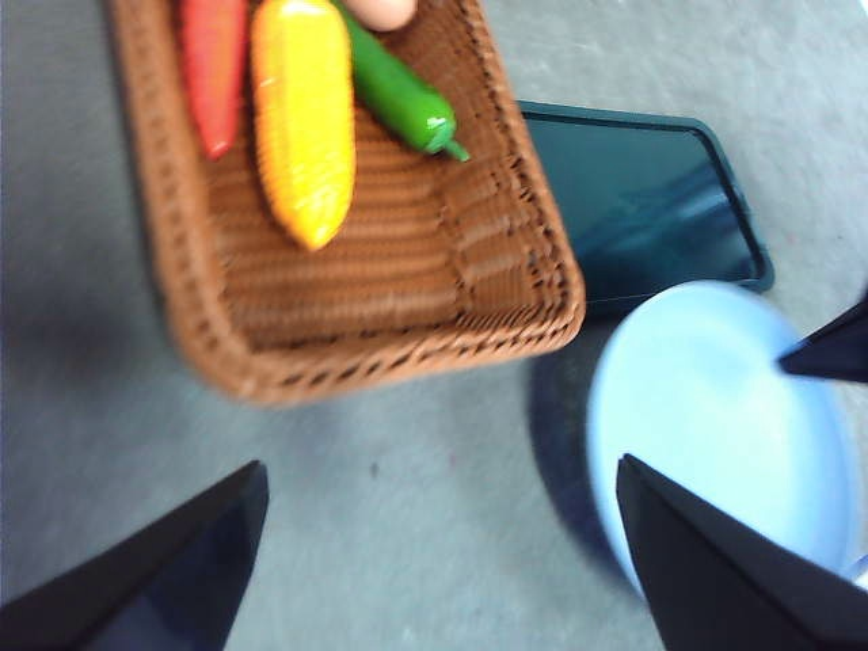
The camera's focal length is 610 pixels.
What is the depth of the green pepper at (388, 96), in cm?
34.4
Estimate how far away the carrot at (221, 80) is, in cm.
27.8
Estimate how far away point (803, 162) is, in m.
0.629
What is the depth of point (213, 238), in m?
0.294
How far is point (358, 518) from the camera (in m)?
0.290
